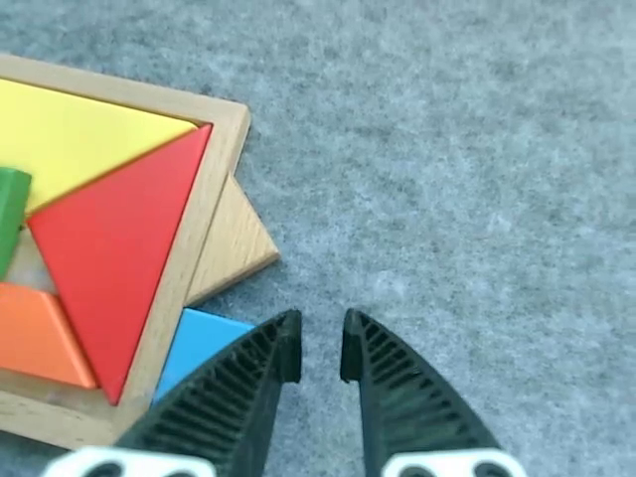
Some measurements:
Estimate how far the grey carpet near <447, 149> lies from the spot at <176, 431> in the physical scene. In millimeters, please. 128 millimeters
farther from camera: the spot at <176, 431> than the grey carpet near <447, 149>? no
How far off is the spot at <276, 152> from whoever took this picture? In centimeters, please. 16.3 centimeters
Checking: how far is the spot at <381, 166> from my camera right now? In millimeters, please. 161 millimeters
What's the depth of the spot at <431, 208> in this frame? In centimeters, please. 15.7 centimeters
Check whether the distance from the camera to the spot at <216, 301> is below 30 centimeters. yes
